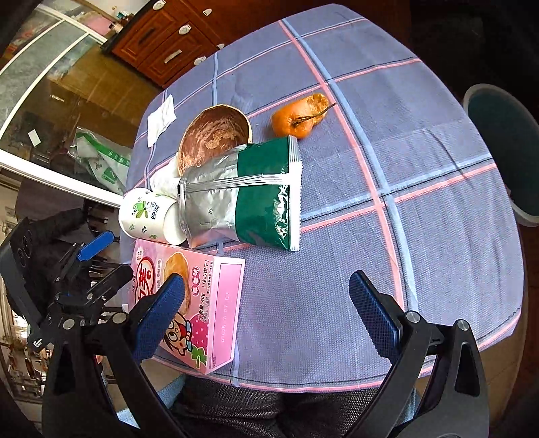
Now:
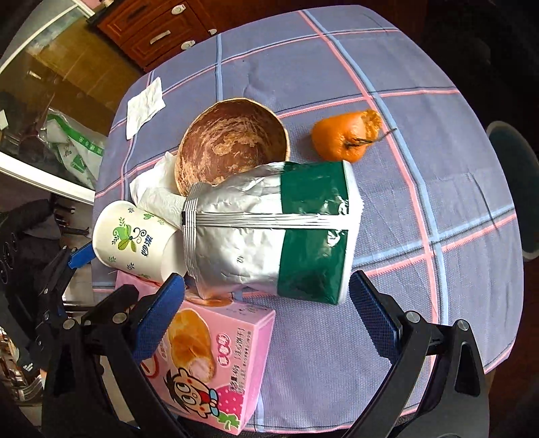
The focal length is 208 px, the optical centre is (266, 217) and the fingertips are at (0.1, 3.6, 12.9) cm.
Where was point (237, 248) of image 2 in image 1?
[209, 204]
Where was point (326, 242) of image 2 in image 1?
[270, 195]
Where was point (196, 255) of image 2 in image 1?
[185, 213]
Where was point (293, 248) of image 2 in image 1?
[244, 200]
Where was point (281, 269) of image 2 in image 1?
[236, 216]
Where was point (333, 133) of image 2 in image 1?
[283, 117]
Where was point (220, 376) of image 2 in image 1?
[193, 305]
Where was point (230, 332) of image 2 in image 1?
[200, 264]
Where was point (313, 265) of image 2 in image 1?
[260, 212]
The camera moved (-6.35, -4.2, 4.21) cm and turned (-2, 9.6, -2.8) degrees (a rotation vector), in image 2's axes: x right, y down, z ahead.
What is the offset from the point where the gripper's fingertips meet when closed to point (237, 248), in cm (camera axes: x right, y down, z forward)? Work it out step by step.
In image 1: (209, 204)
Lens distortion: small
With the camera's turn undone = (209, 204) rotated by (2, -9.6, 2.8) degrees = (170, 192)
Disparity in x = 170 - 237 = -67 px
Pixels from centre = 170 - 266 = -96 px
Depth = (focal length * move right - pixels from centre * move ahead) / disparity = (208 * (-6.35) - (-96) * 4.21) / (-67) = (-1320.8 - (-404.16)) / (-67) = -916.64 / (-67) = 13.7 cm
Right of the camera = (x - centre x) * depth / focal length = (237 - 266) * 13.7 / 208 = -1.9 cm
Down from the camera = (y - centre y) * depth / focal length = (248 - 217) * 13.7 / 208 = 2.0 cm
From the fingertips = (right, down, depth) - fingertips = (-1.9, 2.0, 13.7) - (0.1, 3.6, 12.9) = (-2.0, -1.6, 0.8) cm
Between the fingers? maybe
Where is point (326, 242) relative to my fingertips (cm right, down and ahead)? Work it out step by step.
In image 1: (270, 195)
Lens distortion: small
With the camera's turn undone = (270, 195) rotated by (2, -9.6, 2.8) degrees = (236, 187)
Disparity in x = 236 - 326 = -90 px
Pixels from centre = 236 - 266 = -30 px
Depth = (focal length * move right - pixels from centre * move ahead) / disparity = (208 * (-6.35) - (-30) * 4.21) / (-90) = (-1320.8 - (-126.3)) / (-90) = -1194.5 / (-90) = 13.3 cm
Right of the camera = (x - centre x) * depth / focal length = (326 - 266) * 13.3 / 208 = 3.8 cm
Down from the camera = (y - centre y) * depth / focal length = (242 - 217) * 13.3 / 208 = 1.6 cm
From the fingertips = (right, down, depth) - fingertips = (3.8, 1.6, 13.3) - (0.1, 3.6, 12.9) = (3.7, -2.0, 0.4) cm
Between the fingers? no
